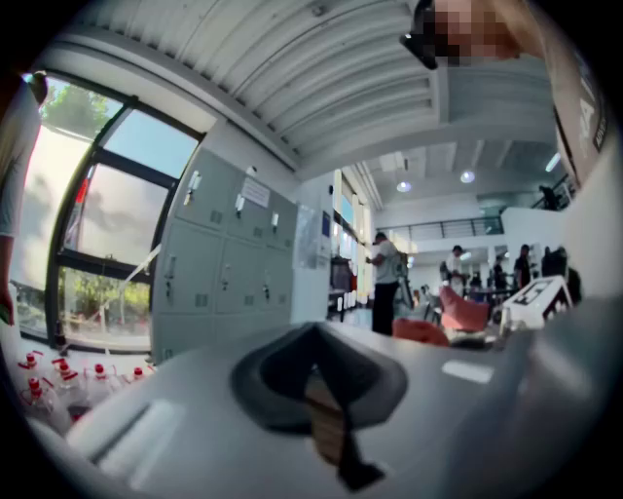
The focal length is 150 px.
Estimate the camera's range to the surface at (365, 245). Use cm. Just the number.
603.6

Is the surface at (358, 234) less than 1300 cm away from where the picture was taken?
Yep.

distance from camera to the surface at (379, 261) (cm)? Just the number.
185.0

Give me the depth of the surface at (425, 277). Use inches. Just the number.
196.3

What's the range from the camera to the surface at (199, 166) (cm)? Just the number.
62.2

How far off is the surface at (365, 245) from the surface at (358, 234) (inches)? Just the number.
34.6

